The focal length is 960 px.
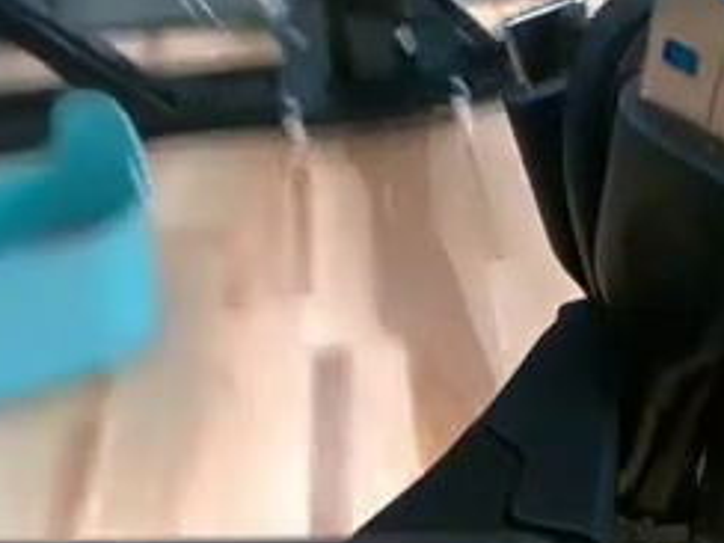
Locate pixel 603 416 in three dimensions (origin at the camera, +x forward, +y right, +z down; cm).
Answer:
(7.5, 1.9, 1.1)

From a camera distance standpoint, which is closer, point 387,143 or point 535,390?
point 535,390

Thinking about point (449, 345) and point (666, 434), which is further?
point (449, 345)

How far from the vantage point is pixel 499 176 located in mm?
562

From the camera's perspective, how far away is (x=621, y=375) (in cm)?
8.4

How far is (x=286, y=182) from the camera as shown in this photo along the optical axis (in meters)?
0.585

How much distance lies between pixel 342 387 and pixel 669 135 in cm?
37.5

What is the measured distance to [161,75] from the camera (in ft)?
2.144

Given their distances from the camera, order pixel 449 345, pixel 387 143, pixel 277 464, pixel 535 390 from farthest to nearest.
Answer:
pixel 387 143 > pixel 449 345 > pixel 277 464 > pixel 535 390

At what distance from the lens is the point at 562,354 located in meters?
0.088

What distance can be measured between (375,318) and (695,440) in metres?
0.391

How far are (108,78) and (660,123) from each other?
58.4 centimetres

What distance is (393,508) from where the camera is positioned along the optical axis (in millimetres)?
65

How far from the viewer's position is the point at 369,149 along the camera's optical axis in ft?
1.985

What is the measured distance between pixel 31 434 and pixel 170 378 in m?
0.058

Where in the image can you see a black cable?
[707, 203]

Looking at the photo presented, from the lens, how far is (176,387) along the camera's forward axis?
0.460 metres

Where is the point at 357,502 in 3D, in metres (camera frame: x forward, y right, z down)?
(0.392, 0.001, 0.089)
